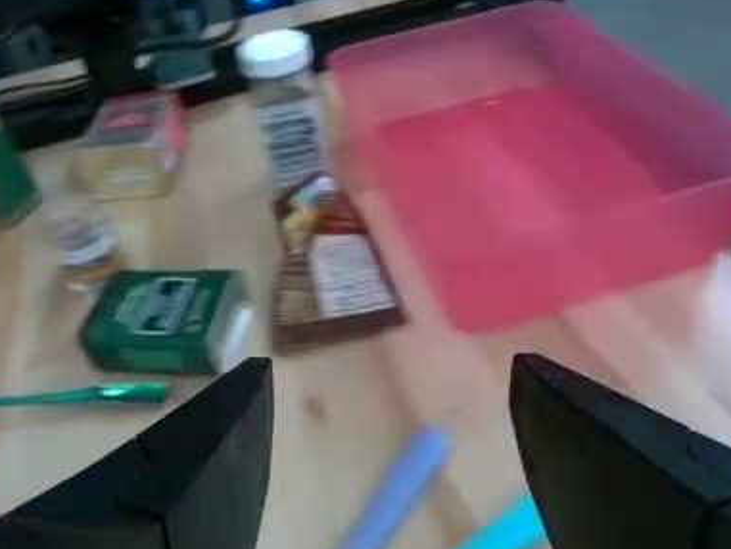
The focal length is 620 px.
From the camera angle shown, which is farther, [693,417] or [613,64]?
[613,64]

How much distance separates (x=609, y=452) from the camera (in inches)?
3.20

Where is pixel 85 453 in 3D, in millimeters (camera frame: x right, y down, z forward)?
(-148, 95, 324)

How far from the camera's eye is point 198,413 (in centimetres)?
8.1

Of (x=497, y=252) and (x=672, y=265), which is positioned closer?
(x=497, y=252)

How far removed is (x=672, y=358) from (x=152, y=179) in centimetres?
37.6

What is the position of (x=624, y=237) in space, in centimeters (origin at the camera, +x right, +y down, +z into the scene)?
(13.7, -2.0, 33.5)

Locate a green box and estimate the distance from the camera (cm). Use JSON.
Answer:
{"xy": [162, 317], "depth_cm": 34.9}

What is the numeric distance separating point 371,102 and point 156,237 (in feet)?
0.67

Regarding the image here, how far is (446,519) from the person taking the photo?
277 millimetres

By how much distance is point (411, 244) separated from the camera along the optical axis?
40.1cm

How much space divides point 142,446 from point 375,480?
238 millimetres

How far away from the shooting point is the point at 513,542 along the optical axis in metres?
0.26

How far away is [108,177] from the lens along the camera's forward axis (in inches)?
18.85

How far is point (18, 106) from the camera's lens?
0.59 m

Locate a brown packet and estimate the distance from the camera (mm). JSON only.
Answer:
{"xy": [332, 271], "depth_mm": 395}

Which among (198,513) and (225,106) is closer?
(198,513)

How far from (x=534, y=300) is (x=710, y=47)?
9.174 feet

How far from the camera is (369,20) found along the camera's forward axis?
2.194ft
